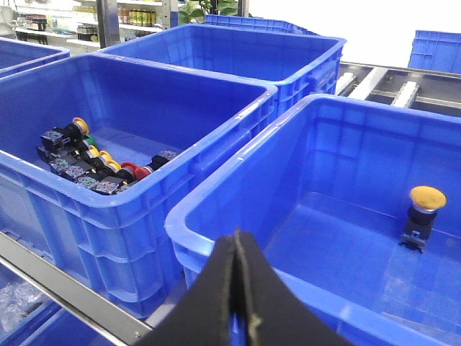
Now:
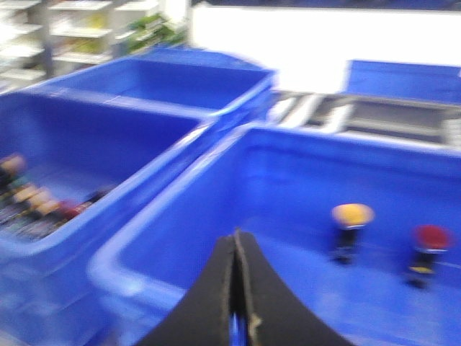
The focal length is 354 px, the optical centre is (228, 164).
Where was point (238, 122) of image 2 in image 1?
[303, 93]
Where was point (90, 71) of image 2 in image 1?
[153, 37]
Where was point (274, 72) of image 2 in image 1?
[343, 40]
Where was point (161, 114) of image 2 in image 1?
[225, 81]
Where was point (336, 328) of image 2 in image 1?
[400, 313]
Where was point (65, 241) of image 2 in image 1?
[136, 200]
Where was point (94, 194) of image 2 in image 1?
[155, 158]
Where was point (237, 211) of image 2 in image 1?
[297, 185]
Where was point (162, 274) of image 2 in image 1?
hidden
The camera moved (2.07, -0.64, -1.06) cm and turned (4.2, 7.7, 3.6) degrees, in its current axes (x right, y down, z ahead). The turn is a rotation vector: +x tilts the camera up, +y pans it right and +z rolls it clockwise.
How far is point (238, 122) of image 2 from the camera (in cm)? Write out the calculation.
Match in image 1: (303, 93)
Lens distortion: small
Corrected for the turn = (303, 93) rotated by (-4.2, -7.7, -3.6) degrees = (250, 118)
Shift in x = 250 - 238 = 12 px
Pixels from centre = 250 - 228 = 22 px
Depth = (focal length · move right - pixels from centre · move ahead) / shift = (354 · 2.07 - 22 · (-1.06)) / 12 = (732.78 - (-23.32)) / 12 = 756.1 / 12 = 63.0 cm
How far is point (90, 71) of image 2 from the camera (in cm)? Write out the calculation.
Match in image 1: (153, 37)
Lens distortion: small
Corrected for the turn = (153, 37) rotated by (-4.2, -7.7, -3.6) degrees = (97, 68)
Shift in x = 97 - 90 = 7 px, too small to triangulate
Estimated depth ≈ 82.9 cm
